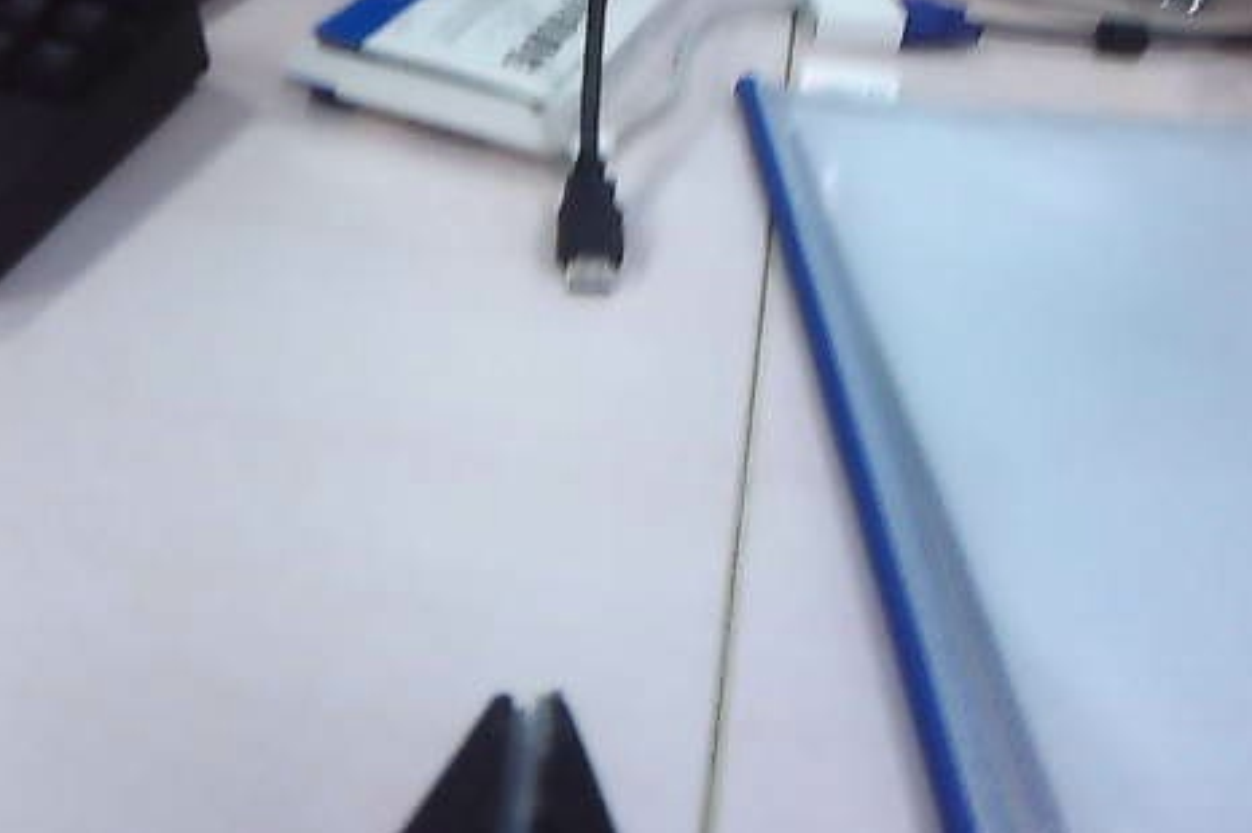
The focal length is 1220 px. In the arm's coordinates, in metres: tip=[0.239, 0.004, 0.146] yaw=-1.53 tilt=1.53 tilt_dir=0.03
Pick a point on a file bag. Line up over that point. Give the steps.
File bag: at (1164, 436)
Spot straight below the gripper: below the image
Offset right in the image ≈ 0.166 m
Offset up in the image ≈ 0.203 m
Image right, in the arm's axes = (cos(yaw), sin(yaw)) = (cos(-1.53), sin(-1.53)) = (0.041, -0.999)
Image up, in the arm's axes = (-sin(yaw), cos(yaw)) = (0.999, 0.041)
Move = offset right · image right + offset up · image up = 0.166 · (0.041, -0.999) + 0.203 · (0.999, 0.041) = (0.210, -0.158) m
New position = tip + move = (0.239, 0.004) + (0.210, -0.158) = (0.449, -0.154) m
Length of the move = √(0.210² + (-0.158)²) = 0.263 m
Lined up to begin with (within 0.02 m)? 0.263 ≥ 0.02, so no
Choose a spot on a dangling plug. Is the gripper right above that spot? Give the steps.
Dangling plug: at (589, 251)
Spot straight below the gripper: below the image
Offset right in the image ≈ 0.003 m
Offset up in the image ≈ 0.244 m
Image right, in the arm's axes = (cos(yaw), sin(yaw)) = (cos(-1.53), sin(-1.53)) = (0.041, -0.999)
Image up, in the arm's axes = (-sin(yaw), cos(yaw)) = (0.999, 0.041)
Move = offset right · image right + offset up · image up = 0.003 · (0.041, -0.999) + 0.244 · (0.999, 0.041) = (0.244, 0.007) m
New position = tip + move = (0.239, 0.004) + (0.244, 0.007) = (0.483, 0.011) m
Length of the move = √(0.244² + 0.007²) = 0.244 m
Lined up (within 0.02 m)? 0.244 ≥ 0.02, so no
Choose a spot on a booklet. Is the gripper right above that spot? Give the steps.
Booklet: at (503, 20)
Spot straight below the gripper: below the image
Offset right in the image ≈ -0.036 m
Offset up in the image ≈ 0.361 m
Image right, in the arm's axes = (cos(yaw), sin(yaw)) = (cos(-1.53), sin(-1.53)) = (0.041, -0.999)
Image up, in the arm's axes = (-sin(yaw), cos(yaw)) = (0.999, 0.041)
Move = offset right · image right + offset up · image up = -0.036 · (0.041, -0.999) + 0.361 · (0.999, 0.041) = (0.359, 0.051) m
New position = tip + move = (0.239, 0.004) + (0.359, 0.051) = (0.598, 0.055) m
Length of the move = √(0.359² + 0.051²) = 0.363 m
Lined up (within 0.02 m)? 0.363 ≥ 0.02, so no
